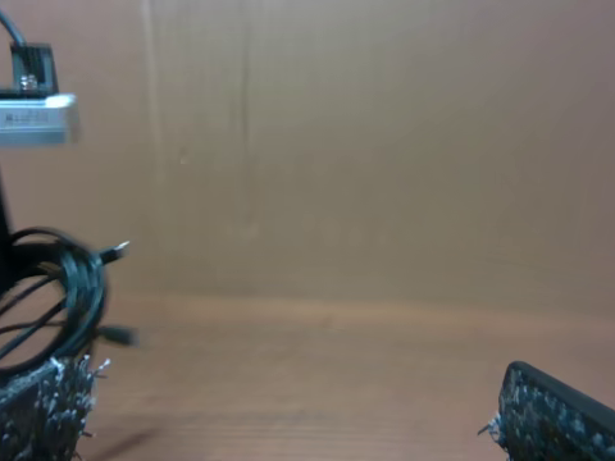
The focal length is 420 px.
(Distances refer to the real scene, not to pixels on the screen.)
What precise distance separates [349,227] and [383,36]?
0.870 ft

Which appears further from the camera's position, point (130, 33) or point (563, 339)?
point (130, 33)

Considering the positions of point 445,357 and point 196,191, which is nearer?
point 445,357

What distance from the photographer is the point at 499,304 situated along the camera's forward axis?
0.620 metres

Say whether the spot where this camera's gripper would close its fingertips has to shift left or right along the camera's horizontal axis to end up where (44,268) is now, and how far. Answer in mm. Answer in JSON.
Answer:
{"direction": "left", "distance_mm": 162}

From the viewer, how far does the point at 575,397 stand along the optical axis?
0.245 ft

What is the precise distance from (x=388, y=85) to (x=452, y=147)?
4.84 inches

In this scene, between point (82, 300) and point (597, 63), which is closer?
point (82, 300)

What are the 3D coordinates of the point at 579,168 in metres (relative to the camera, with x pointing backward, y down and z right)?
(-0.562, -0.084, 0.367)

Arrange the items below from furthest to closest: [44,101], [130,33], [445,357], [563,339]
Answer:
[130,33] → [563,339] → [445,357] → [44,101]

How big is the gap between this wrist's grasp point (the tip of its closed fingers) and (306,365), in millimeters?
406

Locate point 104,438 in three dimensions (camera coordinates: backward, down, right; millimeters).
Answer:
(-378, 192, -187)

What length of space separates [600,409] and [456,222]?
0.556 m

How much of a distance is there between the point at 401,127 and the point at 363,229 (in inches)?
6.13

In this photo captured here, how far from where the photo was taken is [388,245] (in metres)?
0.622

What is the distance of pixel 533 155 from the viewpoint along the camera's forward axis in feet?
1.852

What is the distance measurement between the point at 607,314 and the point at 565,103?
0.299 m

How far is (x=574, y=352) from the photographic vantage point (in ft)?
1.632

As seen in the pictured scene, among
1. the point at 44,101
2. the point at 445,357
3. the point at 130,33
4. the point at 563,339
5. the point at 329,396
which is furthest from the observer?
the point at 130,33

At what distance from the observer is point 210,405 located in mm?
419

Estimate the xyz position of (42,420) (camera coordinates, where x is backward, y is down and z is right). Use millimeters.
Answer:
(-74, 34, -48)

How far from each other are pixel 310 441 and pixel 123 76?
54.7 cm

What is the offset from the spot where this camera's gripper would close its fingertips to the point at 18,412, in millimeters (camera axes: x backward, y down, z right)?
(27, -4, -46)

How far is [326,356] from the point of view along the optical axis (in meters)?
0.499

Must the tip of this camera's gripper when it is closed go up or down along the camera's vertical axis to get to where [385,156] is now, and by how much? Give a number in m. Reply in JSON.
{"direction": "up", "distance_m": 0.138}

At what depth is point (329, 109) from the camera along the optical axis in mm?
580

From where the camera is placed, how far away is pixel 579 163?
56.0 cm
